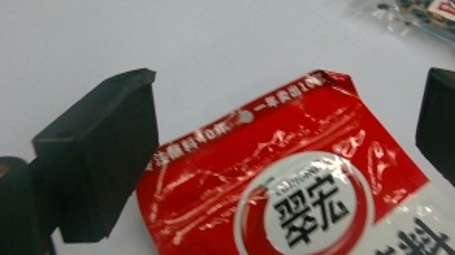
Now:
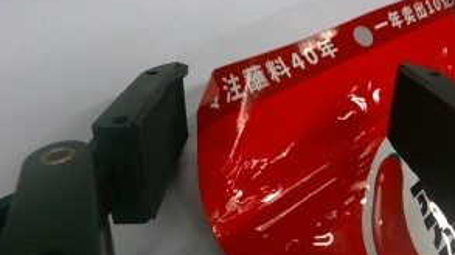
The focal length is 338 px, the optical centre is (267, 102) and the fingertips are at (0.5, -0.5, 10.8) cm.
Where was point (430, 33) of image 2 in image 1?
[305, 104]
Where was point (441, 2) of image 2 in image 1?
[313, 81]
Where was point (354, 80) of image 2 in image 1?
[240, 144]
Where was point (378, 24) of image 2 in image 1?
[256, 106]
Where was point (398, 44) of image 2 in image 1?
[276, 116]
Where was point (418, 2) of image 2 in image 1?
[292, 85]
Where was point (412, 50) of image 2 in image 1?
[287, 118]
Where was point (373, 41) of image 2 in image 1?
[254, 118]
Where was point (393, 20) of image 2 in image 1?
[269, 102]
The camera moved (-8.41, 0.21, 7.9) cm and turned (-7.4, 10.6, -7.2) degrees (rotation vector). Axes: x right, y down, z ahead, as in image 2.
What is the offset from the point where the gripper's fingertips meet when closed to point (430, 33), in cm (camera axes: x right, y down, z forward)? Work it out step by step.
In image 1: (305, 104)
Lens distortion: small
Without the rotation = (305, 104) rotated by (7.4, -10.6, 7.2) degrees = (245, 61)
Disparity in x = 245 - 430 = -185 px
Pixels from centre = 245 - 267 = -22 px
Depth = (focal length * move right - pixels from centre * move ahead) / disparity = (338 * (-8.41) - (-22) * 7.9) / (-185) = (-2842.58 - (-173.8)) / (-185) = -2668.78 / (-185) = 14.4 cm
Right of the camera = (x - centre x) * depth / focal length = (430 - 267) * 14.4 / 338 = 6.9 cm
Down from the camera = (y - centre y) * depth / focal length = (33 - 102) * 14.4 / 338 = -2.9 cm
Offset = (right, down, depth) - fingertips = (6.9, -2.9, 14.4) - (0.5, -0.5, 10.8) = (6.4, -2.4, 3.6) cm
Between the fingers? no
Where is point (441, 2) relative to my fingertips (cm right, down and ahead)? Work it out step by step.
In image 1: (313, 81)
Lens distortion: small
Without the rotation = (313, 81) rotated by (7.4, -10.6, 7.2) degrees = (256, 39)
Disparity in x = 256 - 441 = -185 px
Pixels from centre = 256 - 267 = -11 px
Depth = (focal length * move right - pixels from centre * move ahead) / disparity = (338 * (-8.41) - (-11) * 7.9) / (-185) = (-2842.58 - (-86.9)) / (-185) = -2755.68 / (-185) = 14.9 cm
Right of the camera: about 7.8 cm
Down from the camera: about -4.5 cm
Offset = (right, down, depth) - fingertips = (7.8, -4.5, 14.9) - (0.5, -0.5, 10.8) = (7.3, -4.0, 4.1) cm
Between the fingers? no
